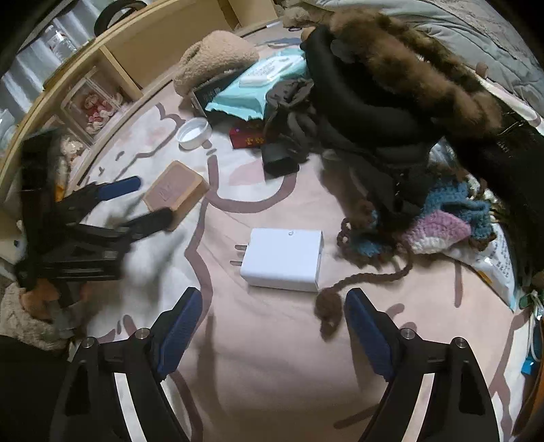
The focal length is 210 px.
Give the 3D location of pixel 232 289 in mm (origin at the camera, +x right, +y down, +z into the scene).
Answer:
(-29, 49, 143)

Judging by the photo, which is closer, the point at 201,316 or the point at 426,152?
the point at 426,152

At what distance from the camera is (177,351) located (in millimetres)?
68

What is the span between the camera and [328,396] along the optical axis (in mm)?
90

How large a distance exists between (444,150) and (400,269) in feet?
0.377

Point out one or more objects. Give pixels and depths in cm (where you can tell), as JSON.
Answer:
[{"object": "fur-trimmed black coat", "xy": [392, 85], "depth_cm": 9.5}, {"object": "white charger", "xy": [284, 259], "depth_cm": 12.1}, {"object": "brown yarn cord", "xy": [371, 276]}]

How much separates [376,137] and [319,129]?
4.6 centimetres

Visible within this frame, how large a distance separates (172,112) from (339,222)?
369 millimetres

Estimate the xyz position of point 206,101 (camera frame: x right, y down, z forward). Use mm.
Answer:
(-85, -158, 236)

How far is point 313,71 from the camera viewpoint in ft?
0.481

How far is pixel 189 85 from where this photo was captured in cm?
26.2

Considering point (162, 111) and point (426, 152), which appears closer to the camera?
point (426, 152)

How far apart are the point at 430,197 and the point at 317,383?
133 mm

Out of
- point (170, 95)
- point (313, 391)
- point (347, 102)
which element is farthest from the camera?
point (170, 95)

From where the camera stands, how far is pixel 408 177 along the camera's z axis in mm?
102

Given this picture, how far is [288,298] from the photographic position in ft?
0.424

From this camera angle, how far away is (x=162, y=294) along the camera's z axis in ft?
0.521

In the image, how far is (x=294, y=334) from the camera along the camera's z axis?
116 millimetres
